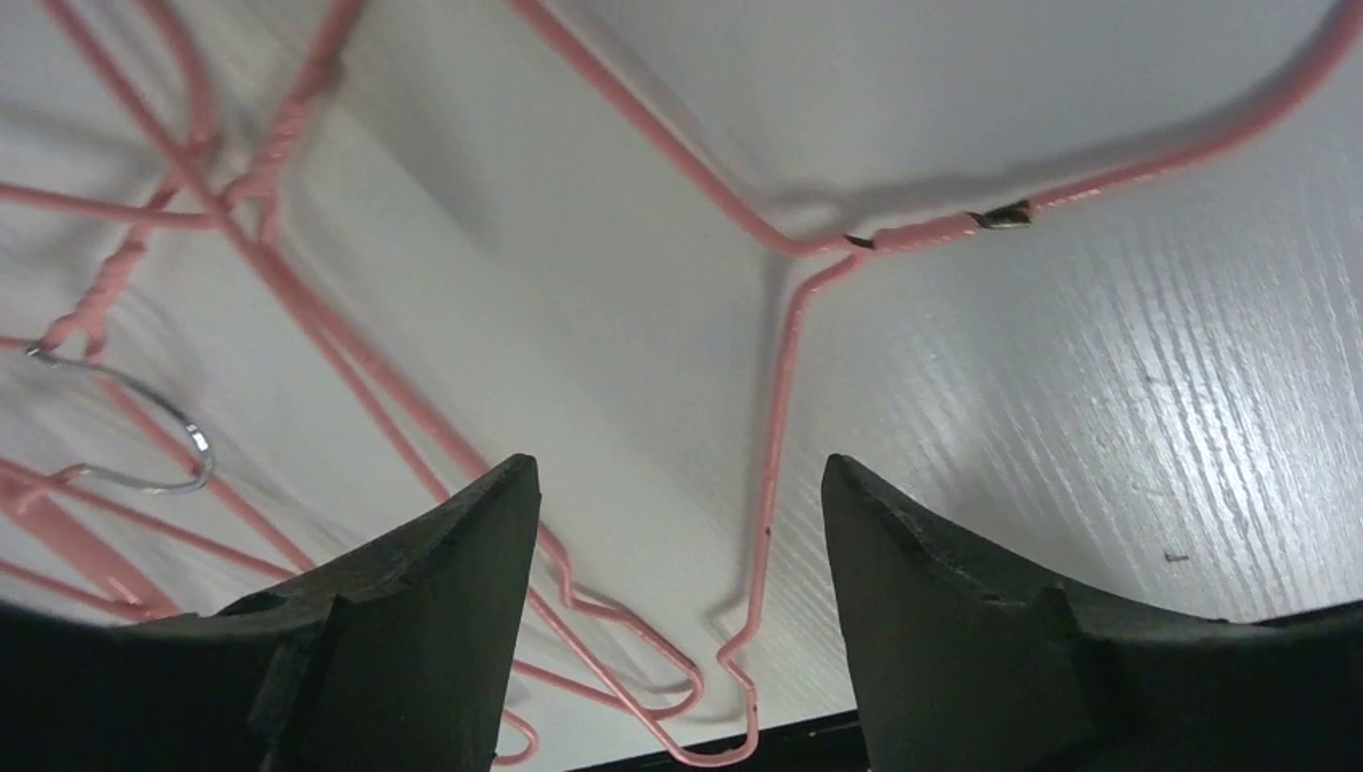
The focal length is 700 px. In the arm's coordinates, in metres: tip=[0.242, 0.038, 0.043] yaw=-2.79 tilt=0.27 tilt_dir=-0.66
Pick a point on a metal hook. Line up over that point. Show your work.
Metal hook: at (163, 489)
Spot straight below the gripper: (699, 373)
Error right in the image ≈ -0.184 m
Error up in the image ≈ -0.068 m
Image right, in the arm's axes = (cos(yaw), sin(yaw)) = (cos(-2.79), sin(-2.79)) = (-0.939, -0.344)
Image up, in the arm's axes = (-sin(yaw), cos(yaw)) = (0.344, -0.939)
Move = error right * image right + error up * image up = -0.184 * (-0.939, -0.344) + (-0.068) * (0.344, -0.939) = (0.149, 0.127) m
New position = tip + move = (0.242, 0.038) + (0.149, 0.127) = (0.391, 0.165) m
Length of the move = sqrt(0.149^2 + 0.127^2) = 0.196 m
Lined up before the move (within 0.02 m)? 0.196 >= 0.02, so no
